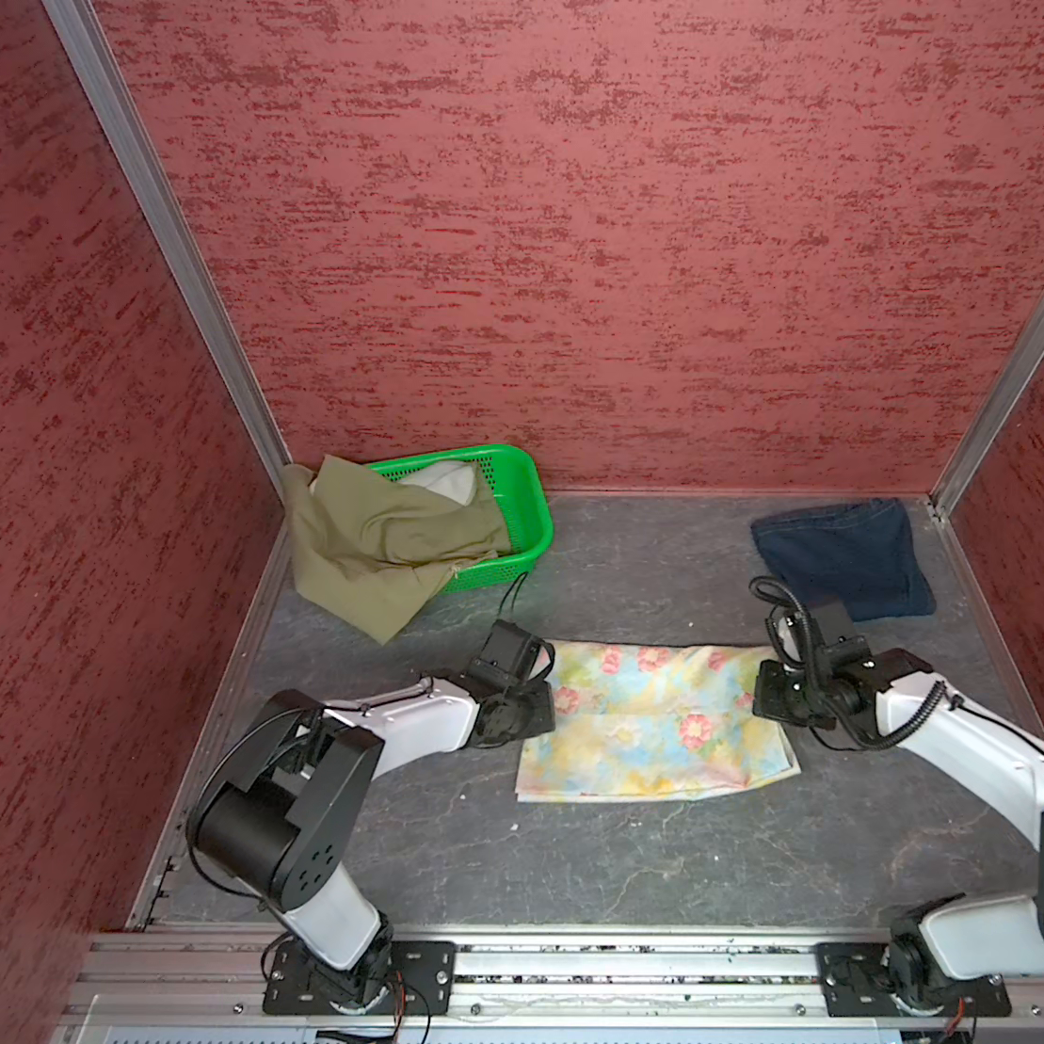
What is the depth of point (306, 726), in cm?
52.4
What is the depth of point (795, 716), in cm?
80.3
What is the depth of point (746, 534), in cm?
119.3
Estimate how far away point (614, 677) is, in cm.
97.6
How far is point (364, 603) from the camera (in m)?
0.979
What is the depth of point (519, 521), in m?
1.185
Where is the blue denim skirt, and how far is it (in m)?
(877, 555), 1.110 m
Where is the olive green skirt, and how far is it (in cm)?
(372, 548), 114.1 cm
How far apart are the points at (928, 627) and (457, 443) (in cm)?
82.7
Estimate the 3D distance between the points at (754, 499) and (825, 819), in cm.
57.8
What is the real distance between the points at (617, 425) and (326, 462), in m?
0.488
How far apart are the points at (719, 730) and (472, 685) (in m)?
0.378
